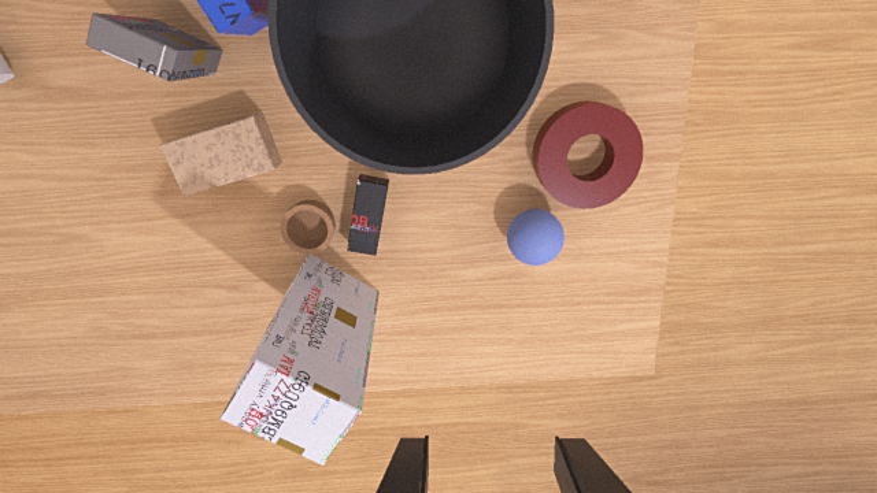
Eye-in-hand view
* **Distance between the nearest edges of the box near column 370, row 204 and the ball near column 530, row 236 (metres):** 0.087 meters
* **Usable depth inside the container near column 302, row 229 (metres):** 0.015 meters
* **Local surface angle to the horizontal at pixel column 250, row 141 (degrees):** 0°
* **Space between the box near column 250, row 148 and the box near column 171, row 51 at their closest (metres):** 0.030 meters
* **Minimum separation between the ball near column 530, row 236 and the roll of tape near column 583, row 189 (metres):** 0.010 meters
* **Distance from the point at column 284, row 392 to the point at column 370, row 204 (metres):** 0.142 meters
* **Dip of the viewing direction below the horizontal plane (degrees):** 69°
